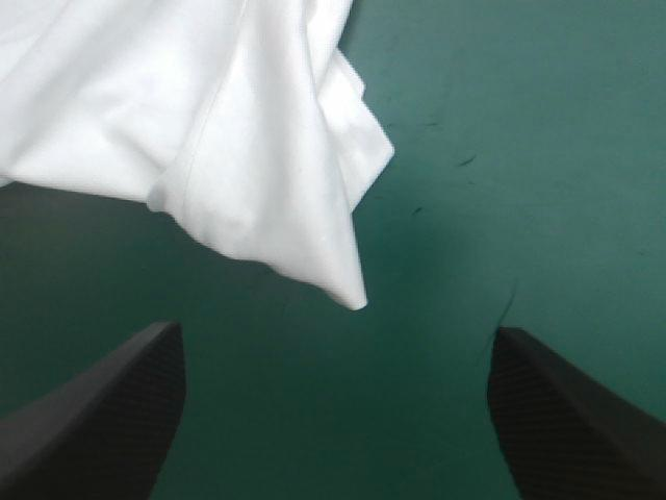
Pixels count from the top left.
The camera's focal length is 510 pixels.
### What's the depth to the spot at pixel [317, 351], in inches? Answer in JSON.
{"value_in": 10.2}

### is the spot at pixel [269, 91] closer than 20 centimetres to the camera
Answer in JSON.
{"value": false}

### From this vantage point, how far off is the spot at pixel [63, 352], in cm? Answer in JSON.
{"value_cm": 27.2}

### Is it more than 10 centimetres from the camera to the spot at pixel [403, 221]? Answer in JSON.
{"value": true}

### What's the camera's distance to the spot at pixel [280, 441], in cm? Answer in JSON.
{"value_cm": 26.6}

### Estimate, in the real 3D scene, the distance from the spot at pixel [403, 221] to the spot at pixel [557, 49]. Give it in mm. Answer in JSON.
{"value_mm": 103}

